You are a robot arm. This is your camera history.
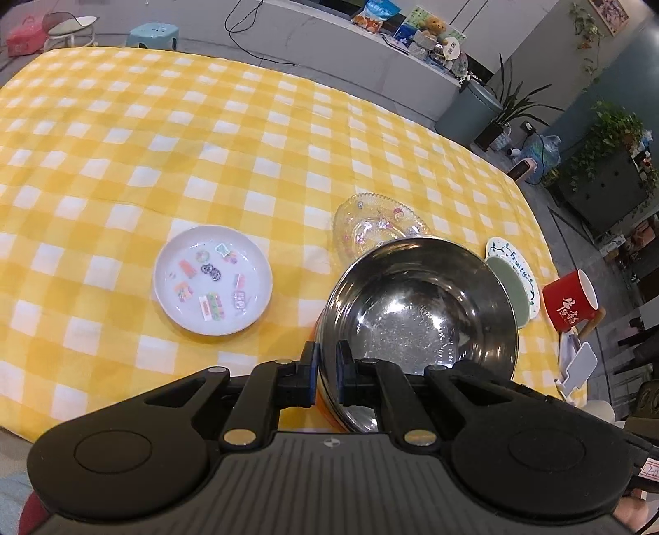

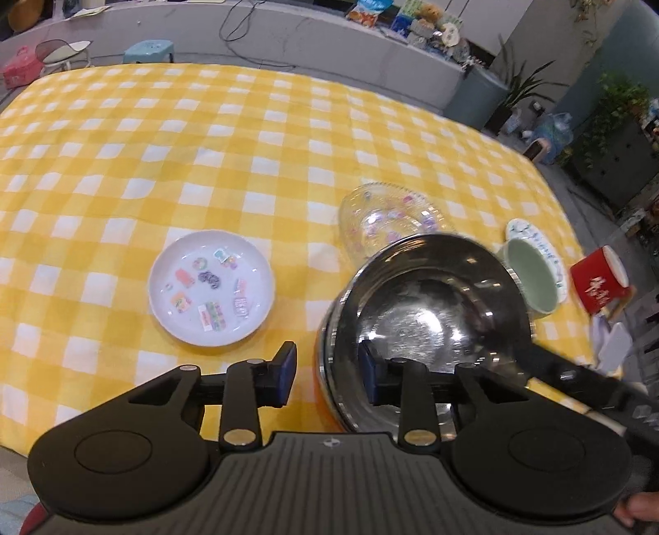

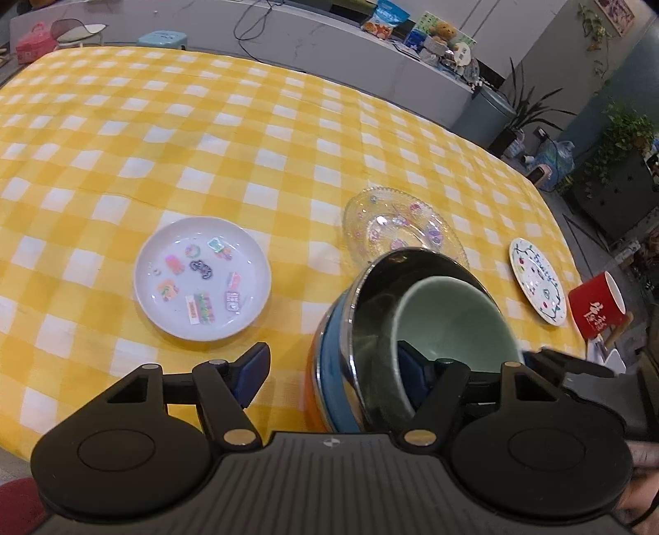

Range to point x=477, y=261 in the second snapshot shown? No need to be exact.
17 cm
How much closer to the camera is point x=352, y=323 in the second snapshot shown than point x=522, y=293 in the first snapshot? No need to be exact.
18 cm
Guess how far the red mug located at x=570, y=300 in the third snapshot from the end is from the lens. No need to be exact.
40 cm
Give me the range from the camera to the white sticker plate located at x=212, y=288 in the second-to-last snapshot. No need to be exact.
22 cm
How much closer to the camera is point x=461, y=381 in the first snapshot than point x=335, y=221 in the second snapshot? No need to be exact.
21 cm
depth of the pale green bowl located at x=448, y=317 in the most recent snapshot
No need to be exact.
16 cm
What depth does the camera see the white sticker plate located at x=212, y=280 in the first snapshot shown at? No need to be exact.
24 cm
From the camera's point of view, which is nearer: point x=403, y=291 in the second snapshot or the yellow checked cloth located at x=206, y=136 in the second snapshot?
point x=403, y=291 in the second snapshot
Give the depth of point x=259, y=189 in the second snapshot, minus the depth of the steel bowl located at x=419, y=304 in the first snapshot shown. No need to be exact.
11 cm
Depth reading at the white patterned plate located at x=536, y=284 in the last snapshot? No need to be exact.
37 cm
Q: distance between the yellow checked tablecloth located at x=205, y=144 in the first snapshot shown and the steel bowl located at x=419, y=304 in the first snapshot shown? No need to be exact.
28 cm
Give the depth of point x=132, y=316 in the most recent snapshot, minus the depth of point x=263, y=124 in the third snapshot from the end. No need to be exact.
-19 cm
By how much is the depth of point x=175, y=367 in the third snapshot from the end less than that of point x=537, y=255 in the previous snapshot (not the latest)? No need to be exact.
12 cm
